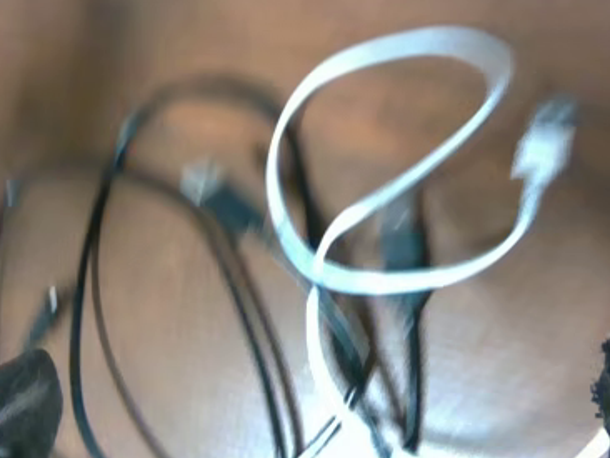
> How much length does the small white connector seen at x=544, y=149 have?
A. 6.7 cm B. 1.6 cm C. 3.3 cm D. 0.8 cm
C.
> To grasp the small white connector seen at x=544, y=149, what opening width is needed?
1.5 cm.
